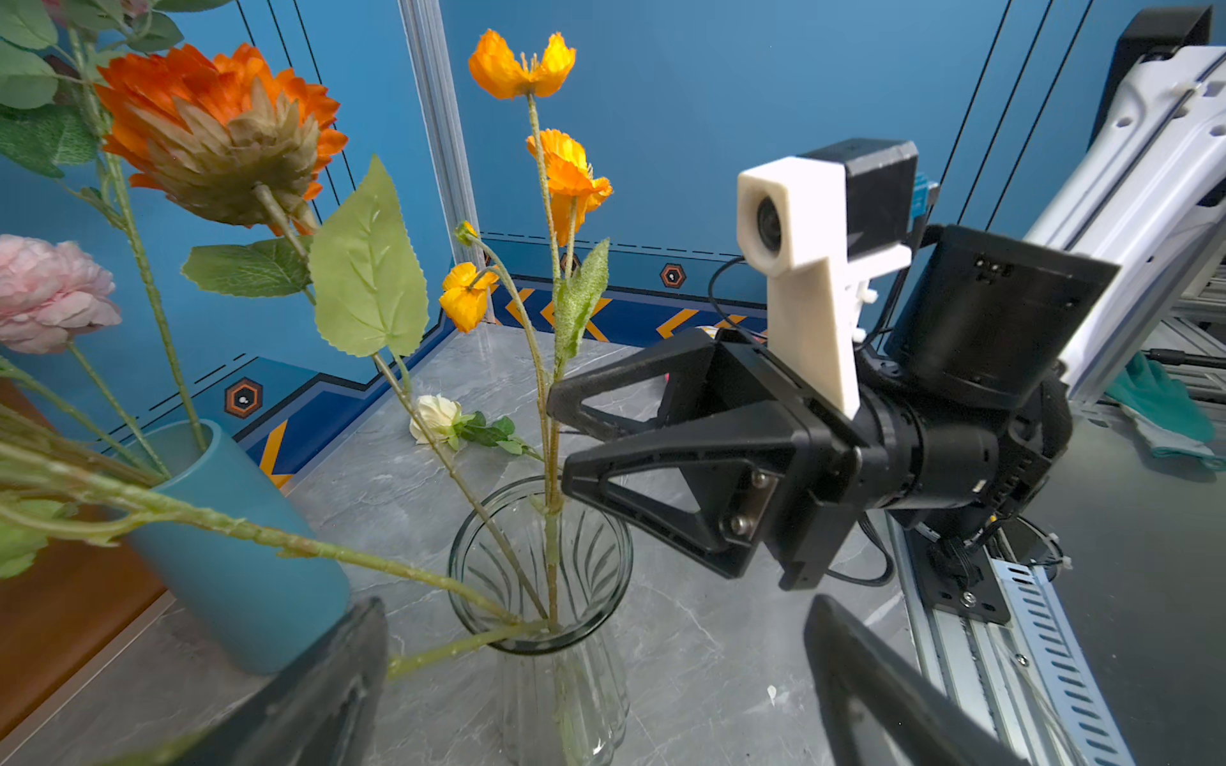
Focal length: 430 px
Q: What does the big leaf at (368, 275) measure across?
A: I'd put it at 0.058 m.
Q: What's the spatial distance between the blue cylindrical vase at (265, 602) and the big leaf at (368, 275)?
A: Roughly 0.290 m in a straight line.
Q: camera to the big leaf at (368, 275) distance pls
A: About 0.224 m from the camera.
